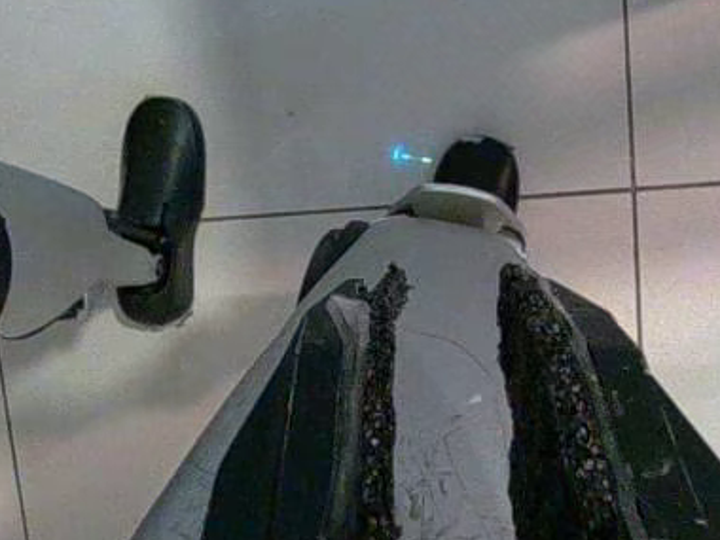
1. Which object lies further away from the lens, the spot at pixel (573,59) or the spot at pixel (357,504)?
The spot at pixel (573,59)
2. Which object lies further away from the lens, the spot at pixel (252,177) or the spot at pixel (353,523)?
The spot at pixel (252,177)
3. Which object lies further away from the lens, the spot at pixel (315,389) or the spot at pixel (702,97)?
The spot at pixel (702,97)
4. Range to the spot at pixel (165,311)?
About 26.4 in
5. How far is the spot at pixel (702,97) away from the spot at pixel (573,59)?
About 4.0 in
